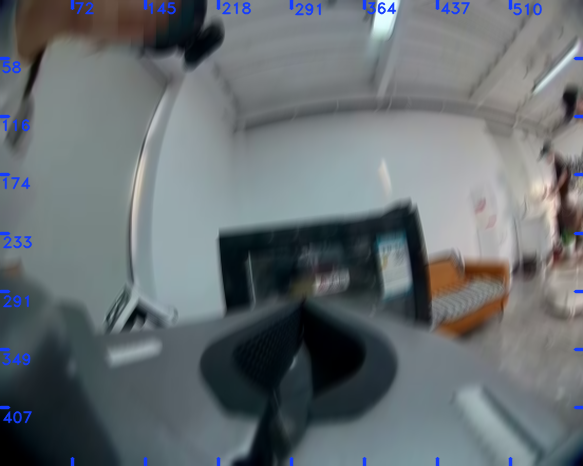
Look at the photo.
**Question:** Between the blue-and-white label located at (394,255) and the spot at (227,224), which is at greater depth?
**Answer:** the spot at (227,224)

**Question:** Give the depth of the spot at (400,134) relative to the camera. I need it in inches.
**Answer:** 59.1 in

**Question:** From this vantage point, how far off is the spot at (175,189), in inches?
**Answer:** 37.9 in

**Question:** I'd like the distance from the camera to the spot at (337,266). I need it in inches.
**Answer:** 11.5 in

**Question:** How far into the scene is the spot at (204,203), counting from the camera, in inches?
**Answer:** 49.8 in

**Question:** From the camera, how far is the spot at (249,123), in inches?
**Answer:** 76.1 in

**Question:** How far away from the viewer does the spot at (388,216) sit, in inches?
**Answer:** 10.9 in

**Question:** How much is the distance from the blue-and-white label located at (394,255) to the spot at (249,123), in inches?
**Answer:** 95.7 in

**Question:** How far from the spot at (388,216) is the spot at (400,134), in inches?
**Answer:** 80.8 in

